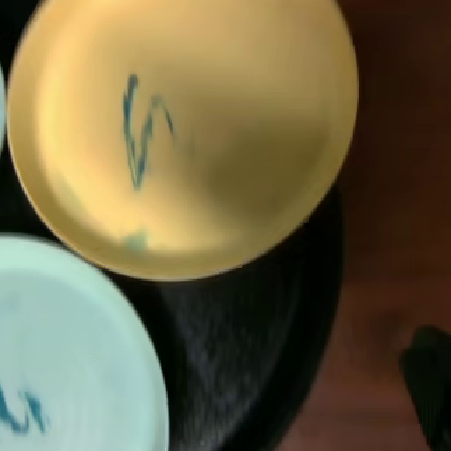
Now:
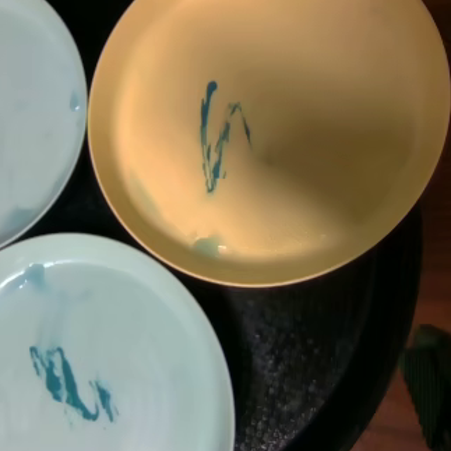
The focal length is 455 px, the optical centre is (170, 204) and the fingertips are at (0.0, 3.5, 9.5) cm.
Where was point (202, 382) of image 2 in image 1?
[135, 385]
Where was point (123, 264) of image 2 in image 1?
[51, 267]
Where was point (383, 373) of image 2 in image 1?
[313, 356]
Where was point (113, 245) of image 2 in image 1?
[40, 247]
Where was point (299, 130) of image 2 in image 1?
[220, 122]
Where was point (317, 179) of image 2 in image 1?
[239, 169]
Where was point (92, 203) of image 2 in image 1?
[15, 205]
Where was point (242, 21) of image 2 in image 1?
[159, 15]
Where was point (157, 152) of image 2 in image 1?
[80, 150]
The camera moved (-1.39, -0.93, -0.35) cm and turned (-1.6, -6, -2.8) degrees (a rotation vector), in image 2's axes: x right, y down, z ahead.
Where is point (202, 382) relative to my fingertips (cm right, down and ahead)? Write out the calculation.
Match in image 1: (135, 385)
Lens distortion: small
Corrected for the turn = (135, 385) rotated by (1.6, 6, 2.8) degrees = (174, 369)
Disparity in x = 174 - 202 = -28 px
Pixels from centre = 174 - 170 = 4 px
Depth = (focal length * move right - pixels from centre * move ahead) / disparity = (455 * (-1.39) - 4 * (-0.35)) / (-28) = (-632.45 - (-1.4)) / (-28) = -631.05 / (-28) = 22.5 cm
Right of the camera = (x - centre x) * depth / focal length = (202 - 170) * 22.5 / 455 = 1.6 cm
Down from the camera = (y - centre y) * depth / focal length = (382 - 204) * 22.5 / 455 = 8.8 cm
From the fingertips = (right, down, depth) - fingertips = (1.6, 8.8, 22.5) - (0.0, 3.5, 9.5) = (1.6, 5.3, 13.0) cm
Between the fingers? no
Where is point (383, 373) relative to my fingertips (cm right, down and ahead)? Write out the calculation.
Match in image 1: (313, 356)
Lens distortion: small
Corrected for the turn = (313, 356) rotated by (1.6, 6, 2.8) degrees = (358, 356)
Disparity in x = 358 - 383 = -25 px
Pixels from centre = 358 - 170 = 188 px
Depth = (focal length * move right - pixels from centre * move ahead) / disparity = (455 * (-1.39) - 188 * (-0.35)) / (-25) = (-632.45 - (-65.8)) / (-25) = -566.65 / (-25) = 22.7 cm
Right of the camera ~ 10.7 cm
Down from the camera ~ 8.5 cm
From the fingertips = (right, down, depth) - fingertips = (10.7, 8.5, 22.7) - (0.0, 3.5, 9.5) = (10.7, 5.0, 13.2) cm
Between the fingers? no
